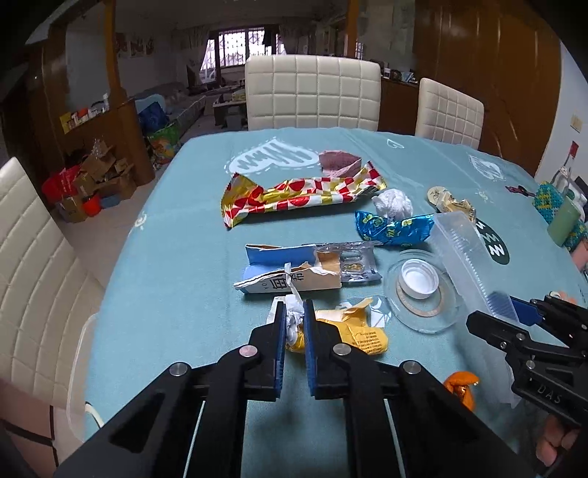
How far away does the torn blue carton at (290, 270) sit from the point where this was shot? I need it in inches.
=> ~6.4in.
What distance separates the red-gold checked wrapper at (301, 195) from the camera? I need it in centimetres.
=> ~24.9cm.
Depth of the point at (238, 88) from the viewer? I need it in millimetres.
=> ~3511mm.
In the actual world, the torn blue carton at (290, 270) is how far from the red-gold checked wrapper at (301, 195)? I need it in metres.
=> ~0.116m.
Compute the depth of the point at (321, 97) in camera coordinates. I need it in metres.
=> ~0.528m.
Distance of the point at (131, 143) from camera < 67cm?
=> No.
